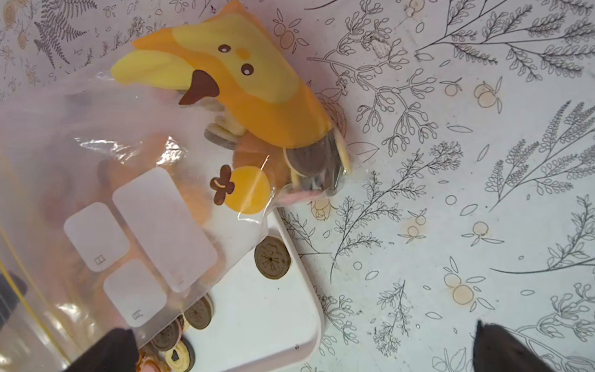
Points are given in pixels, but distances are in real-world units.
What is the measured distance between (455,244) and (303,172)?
0.11 meters

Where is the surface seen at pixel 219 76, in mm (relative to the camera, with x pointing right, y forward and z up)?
(-46, 200, 60)

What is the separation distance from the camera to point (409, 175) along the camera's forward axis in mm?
231

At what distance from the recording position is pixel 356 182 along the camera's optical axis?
249mm

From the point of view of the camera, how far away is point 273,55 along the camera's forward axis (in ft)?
0.70

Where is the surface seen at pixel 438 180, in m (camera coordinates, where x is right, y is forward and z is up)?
(0.091, 0.223, 0.005)

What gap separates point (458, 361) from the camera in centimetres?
23.8

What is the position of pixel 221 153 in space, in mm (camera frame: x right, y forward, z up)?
(-41, 190, 18)

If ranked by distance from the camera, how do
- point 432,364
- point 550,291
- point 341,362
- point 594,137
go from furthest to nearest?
1. point 341,362
2. point 432,364
3. point 550,291
4. point 594,137

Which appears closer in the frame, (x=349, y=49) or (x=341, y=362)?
(x=349, y=49)

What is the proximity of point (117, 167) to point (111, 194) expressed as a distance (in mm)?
13

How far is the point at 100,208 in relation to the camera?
0.17 metres

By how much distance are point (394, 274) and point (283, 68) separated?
15.0 cm

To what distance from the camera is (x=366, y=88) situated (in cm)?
23.4

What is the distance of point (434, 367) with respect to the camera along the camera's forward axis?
24.7 cm

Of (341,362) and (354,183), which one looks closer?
(354,183)

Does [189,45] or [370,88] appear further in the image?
[370,88]

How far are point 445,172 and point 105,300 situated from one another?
198 mm

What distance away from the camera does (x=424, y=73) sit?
0.707 ft

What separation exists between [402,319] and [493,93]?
0.498ft

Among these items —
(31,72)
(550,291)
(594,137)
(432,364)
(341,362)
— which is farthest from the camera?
(31,72)

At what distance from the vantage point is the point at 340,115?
9.68 inches

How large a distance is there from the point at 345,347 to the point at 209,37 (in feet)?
0.75
